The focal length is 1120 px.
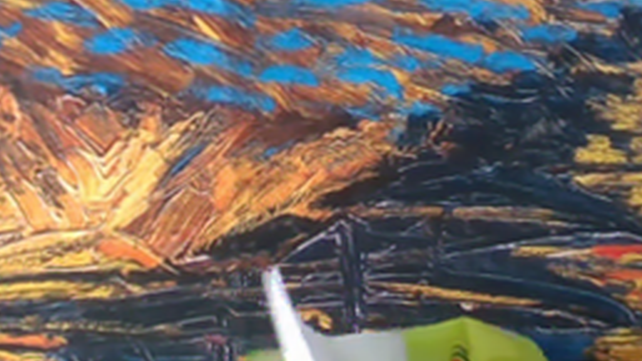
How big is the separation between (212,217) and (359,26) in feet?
0.309

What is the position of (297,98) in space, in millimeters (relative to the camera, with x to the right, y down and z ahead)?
(-9, -32, 441)

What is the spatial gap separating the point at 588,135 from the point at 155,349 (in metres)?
0.186

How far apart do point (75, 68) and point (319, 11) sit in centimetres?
9.8

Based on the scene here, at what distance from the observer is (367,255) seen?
0.431 m

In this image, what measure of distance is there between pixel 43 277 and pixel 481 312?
170mm

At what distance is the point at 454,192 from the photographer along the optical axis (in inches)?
16.97

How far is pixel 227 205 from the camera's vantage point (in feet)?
1.437

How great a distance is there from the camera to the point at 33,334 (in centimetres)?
43.9

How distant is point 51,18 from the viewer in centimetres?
45.5

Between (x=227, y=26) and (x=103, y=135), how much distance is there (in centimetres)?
6.5

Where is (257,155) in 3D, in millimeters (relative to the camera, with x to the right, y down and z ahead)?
(-25, -10, 440)

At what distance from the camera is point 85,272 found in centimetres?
44.0

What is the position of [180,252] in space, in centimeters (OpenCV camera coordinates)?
(-5.4, 2.8, 43.7)

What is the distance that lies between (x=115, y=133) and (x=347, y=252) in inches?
4.01

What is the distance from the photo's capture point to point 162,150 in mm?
442

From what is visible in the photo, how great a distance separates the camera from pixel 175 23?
1.475 ft

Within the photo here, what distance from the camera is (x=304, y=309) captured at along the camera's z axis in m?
0.430
